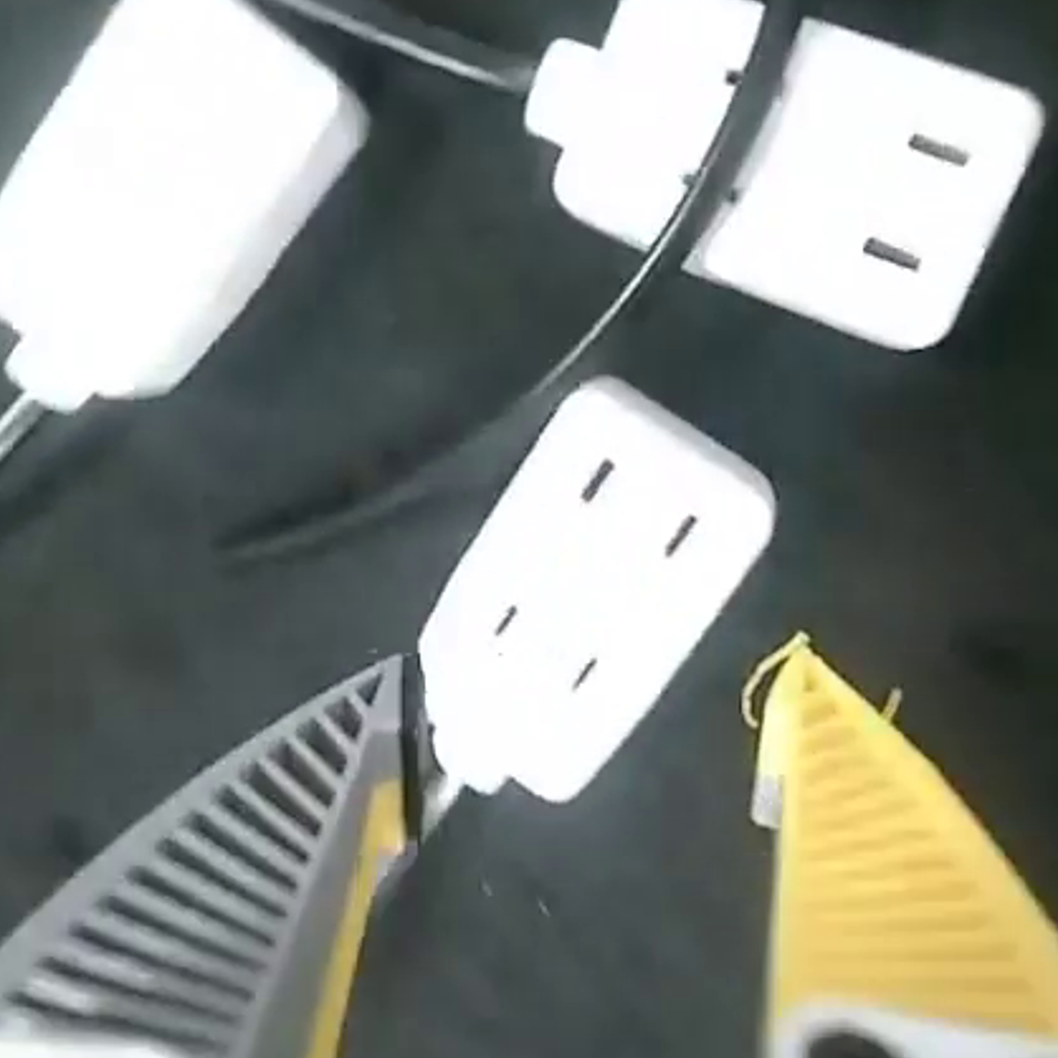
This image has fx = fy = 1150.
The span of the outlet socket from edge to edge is 30 millimetres.
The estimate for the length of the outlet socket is 58 millimetres.
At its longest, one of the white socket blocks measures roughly 59 millimetres.
